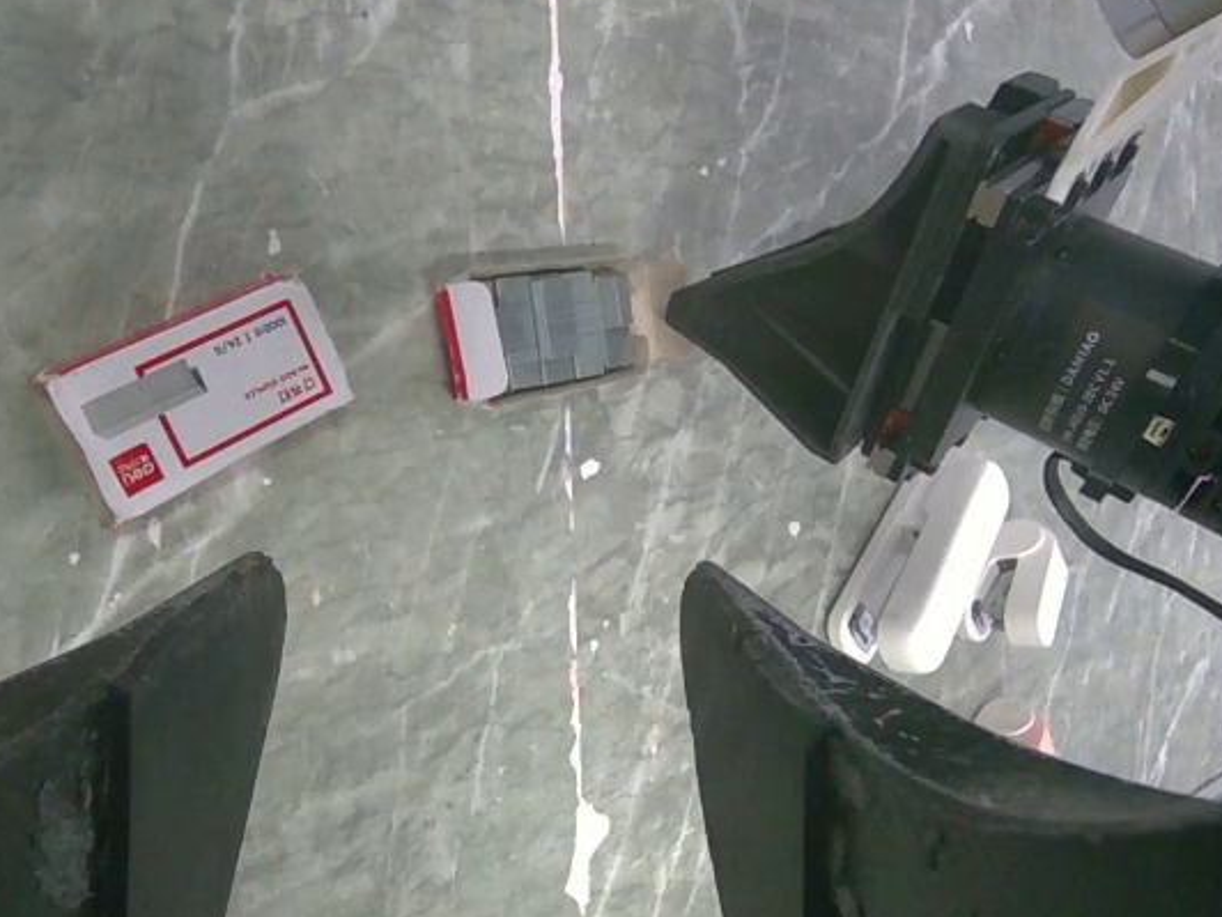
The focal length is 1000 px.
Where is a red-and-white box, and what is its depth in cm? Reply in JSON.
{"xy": [219, 380], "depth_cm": 24.3}
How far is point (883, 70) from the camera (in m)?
0.43
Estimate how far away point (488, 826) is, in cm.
31.5
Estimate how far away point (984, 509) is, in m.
0.42
